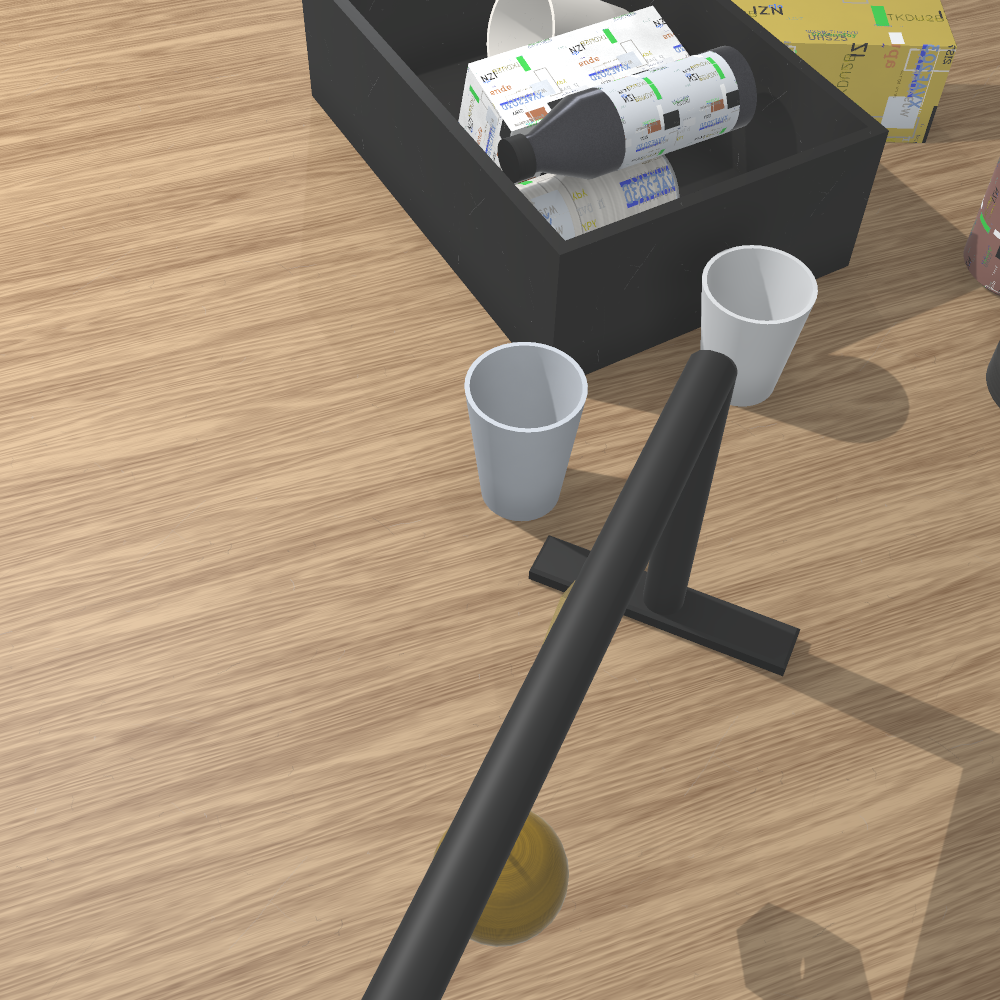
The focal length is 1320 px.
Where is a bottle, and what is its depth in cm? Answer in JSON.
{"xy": [636, 118], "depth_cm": 89.4}
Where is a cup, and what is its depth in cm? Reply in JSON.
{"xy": [524, 400], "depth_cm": 81.9}
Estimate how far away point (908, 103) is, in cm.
104.7
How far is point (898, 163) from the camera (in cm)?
106.0
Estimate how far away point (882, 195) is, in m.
1.035
